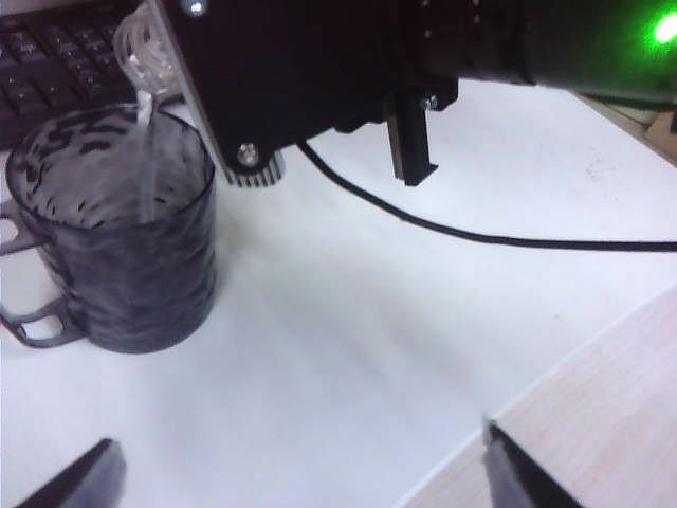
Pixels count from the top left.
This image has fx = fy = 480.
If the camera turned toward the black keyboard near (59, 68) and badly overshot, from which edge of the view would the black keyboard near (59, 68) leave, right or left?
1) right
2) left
1
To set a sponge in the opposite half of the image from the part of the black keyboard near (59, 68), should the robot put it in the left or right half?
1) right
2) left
1
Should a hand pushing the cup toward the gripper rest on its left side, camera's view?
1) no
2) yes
2
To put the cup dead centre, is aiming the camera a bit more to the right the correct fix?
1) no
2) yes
1
